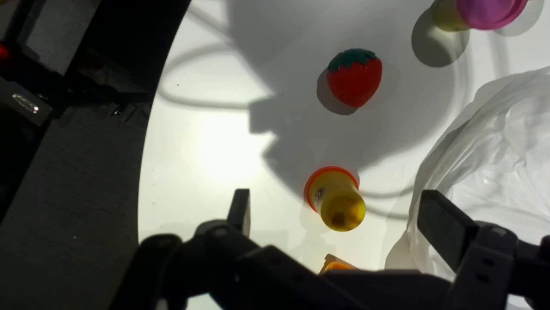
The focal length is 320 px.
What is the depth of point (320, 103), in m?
0.298
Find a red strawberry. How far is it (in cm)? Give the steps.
Position in the image: (355, 80)
Endpoints: (336, 98), (372, 51)
Size in pixels = sqrt((372 - 336)^2 + (98 - 51)^2) = 59 px
Physical size: about 4.7 cm
Depth = focal length * physical size / size in pixels = 320 * 4.7 / 59 = 25.5 cm
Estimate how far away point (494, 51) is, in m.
0.289
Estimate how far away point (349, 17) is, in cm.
28.1
